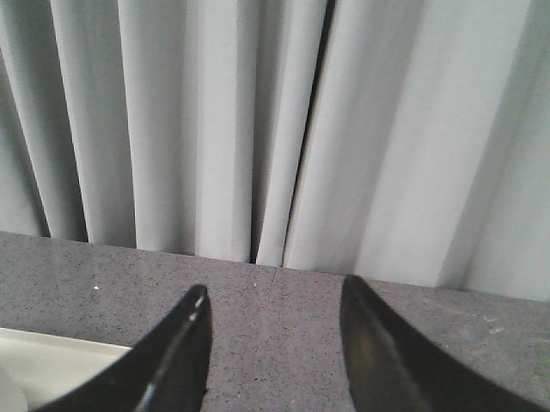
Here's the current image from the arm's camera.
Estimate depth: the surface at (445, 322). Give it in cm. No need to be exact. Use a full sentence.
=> The distance from the camera to the surface at (445, 322) is 58 centimeters.
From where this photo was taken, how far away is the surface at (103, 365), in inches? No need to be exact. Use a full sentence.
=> From where the picture was taken, the surface at (103, 365) is about 19 inches away.
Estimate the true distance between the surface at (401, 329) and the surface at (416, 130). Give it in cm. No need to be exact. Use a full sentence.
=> The surface at (401, 329) and the surface at (416, 130) sit about 53 centimeters from each other.
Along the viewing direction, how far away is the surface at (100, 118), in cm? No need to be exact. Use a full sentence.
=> Looking through the camera, the surface at (100, 118) is about 62 centimeters away.
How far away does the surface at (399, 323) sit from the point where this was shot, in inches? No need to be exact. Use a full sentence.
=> In camera coordinates, the surface at (399, 323) has a depth of 3 inches.
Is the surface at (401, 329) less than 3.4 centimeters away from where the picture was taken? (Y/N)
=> N
